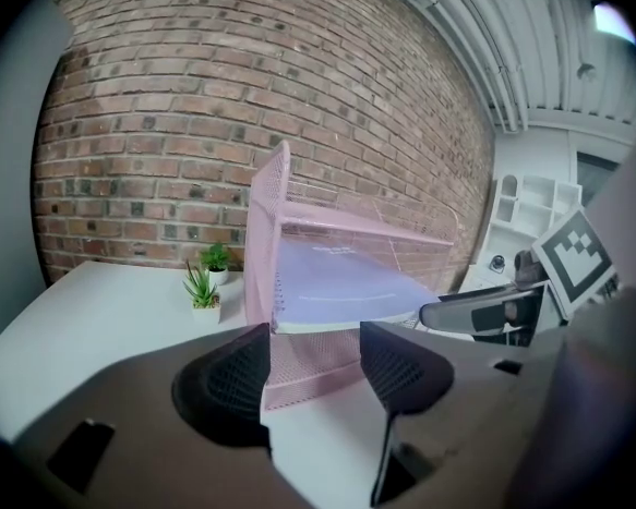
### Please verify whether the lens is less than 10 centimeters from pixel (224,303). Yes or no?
no

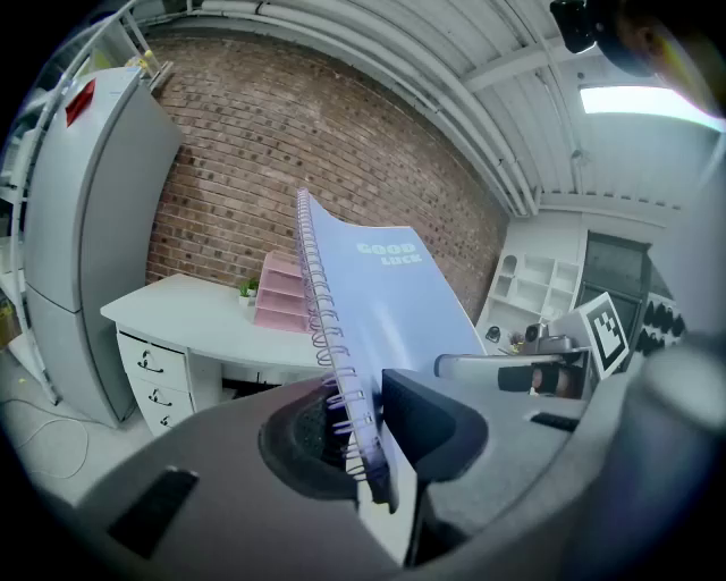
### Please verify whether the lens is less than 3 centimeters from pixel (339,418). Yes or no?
no

